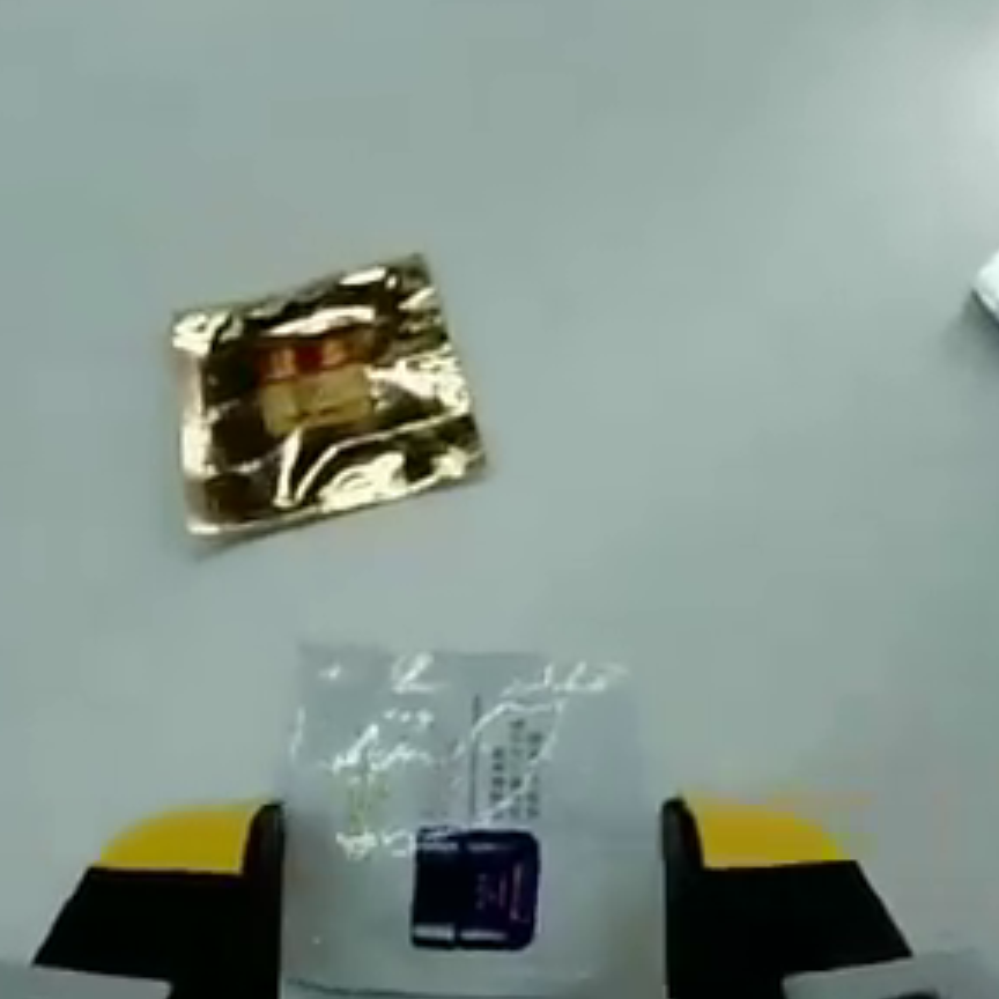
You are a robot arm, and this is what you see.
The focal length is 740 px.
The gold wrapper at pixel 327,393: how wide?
Approximately 6.5 cm
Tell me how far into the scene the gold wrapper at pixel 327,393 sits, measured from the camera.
Approximately 16.0 cm
